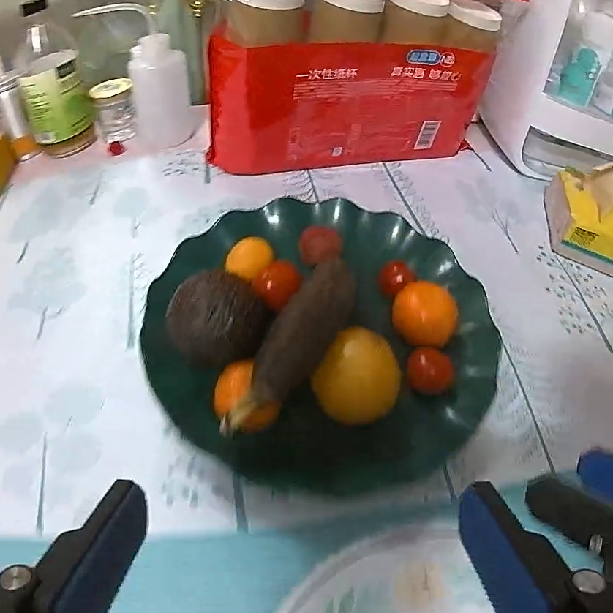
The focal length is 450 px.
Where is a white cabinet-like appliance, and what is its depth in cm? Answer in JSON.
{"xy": [592, 69], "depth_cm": 36.9}
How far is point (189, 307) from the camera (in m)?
0.248
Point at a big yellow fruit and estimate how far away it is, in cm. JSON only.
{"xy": [357, 376], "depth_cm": 24.9}
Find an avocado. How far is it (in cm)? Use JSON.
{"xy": [212, 318], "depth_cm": 24.7}
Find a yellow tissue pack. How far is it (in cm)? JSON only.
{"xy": [611, 231], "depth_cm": 33.5}
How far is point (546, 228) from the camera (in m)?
0.399
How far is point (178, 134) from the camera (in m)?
0.432
